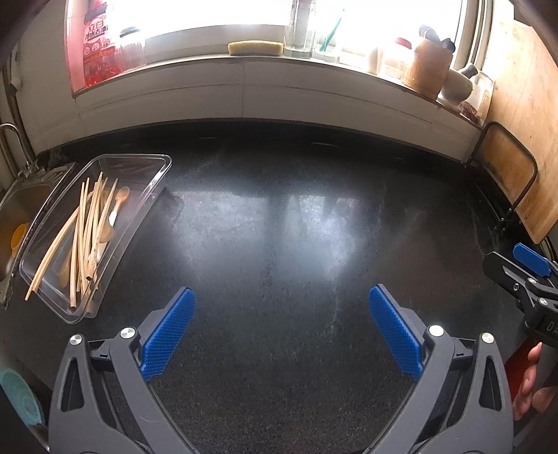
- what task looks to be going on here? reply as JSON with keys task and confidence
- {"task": "handling or sorting kitchen utensils at a counter", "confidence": "low"}
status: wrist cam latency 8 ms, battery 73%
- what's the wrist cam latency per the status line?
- The wrist cam latency is 8 ms.
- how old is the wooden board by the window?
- can't tell from a photo
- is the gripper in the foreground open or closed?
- open, nothing between the fingers
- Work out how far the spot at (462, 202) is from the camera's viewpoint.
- 38.4cm.
